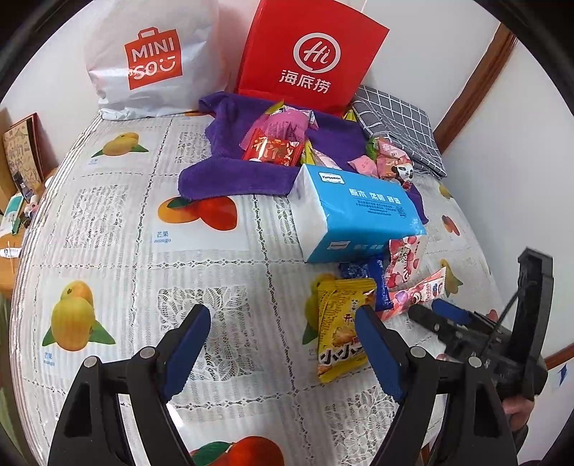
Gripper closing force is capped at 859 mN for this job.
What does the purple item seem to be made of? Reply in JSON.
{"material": "fabric"}
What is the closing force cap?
The closing force cap is 859 mN.
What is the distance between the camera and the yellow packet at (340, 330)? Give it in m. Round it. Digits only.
0.15
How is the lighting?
Bright and fairly even
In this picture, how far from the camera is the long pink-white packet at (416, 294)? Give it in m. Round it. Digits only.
0.21
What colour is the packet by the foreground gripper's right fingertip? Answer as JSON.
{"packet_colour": "yellow"}
